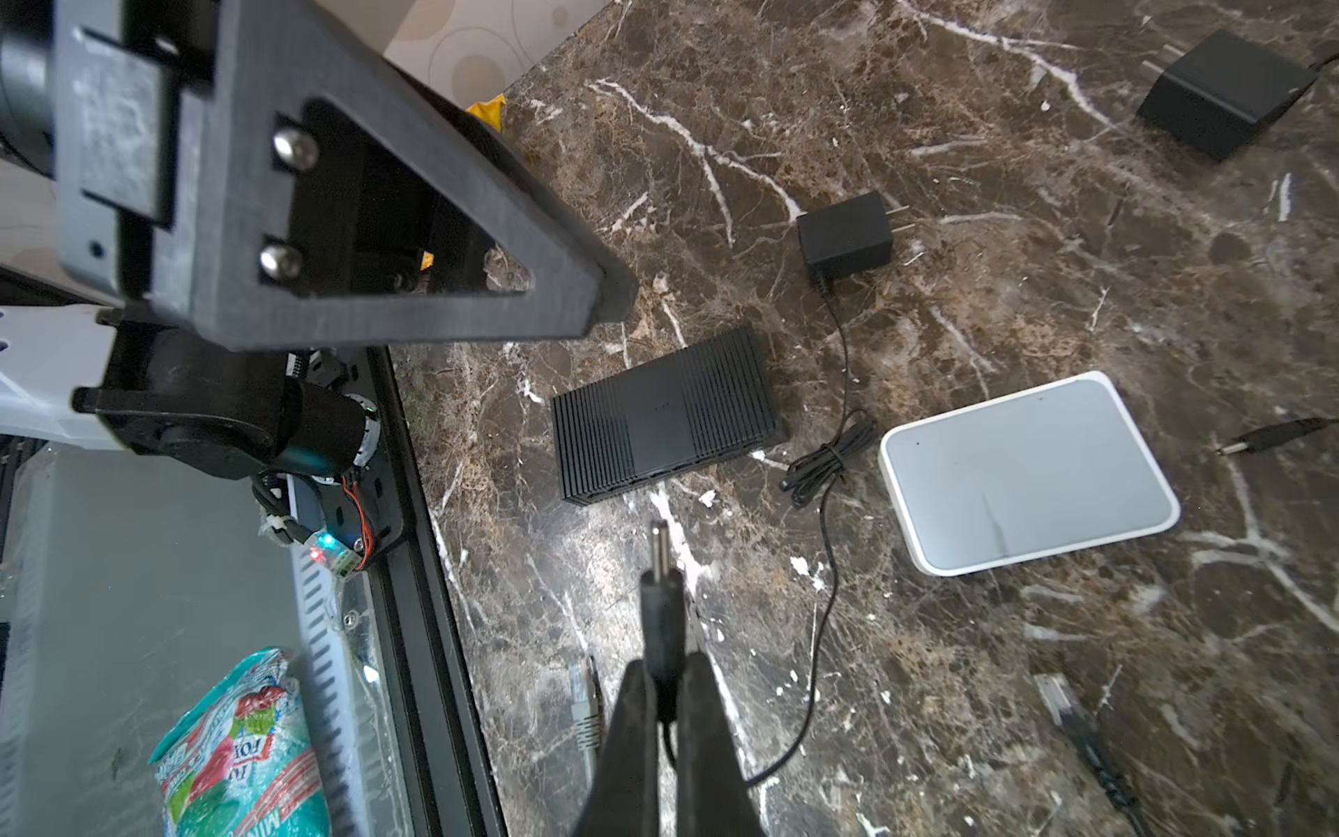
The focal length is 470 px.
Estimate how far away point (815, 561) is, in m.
0.26
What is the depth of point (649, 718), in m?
0.08
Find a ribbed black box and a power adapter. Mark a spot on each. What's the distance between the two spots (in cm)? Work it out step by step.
Ribbed black box: pixel (685, 411), depth ≈ 27.8 cm
Power adapter: pixel (844, 231), depth ≈ 27.8 cm
Offset across the image ≈ 13.7 cm
Depth offset = 27.8 - 27.8 = 0.0 cm
Total distance = √(offset across the image² + depth offset²) = √(13.7² + 0.0²) = 13.7 cm
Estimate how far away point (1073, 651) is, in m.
0.21
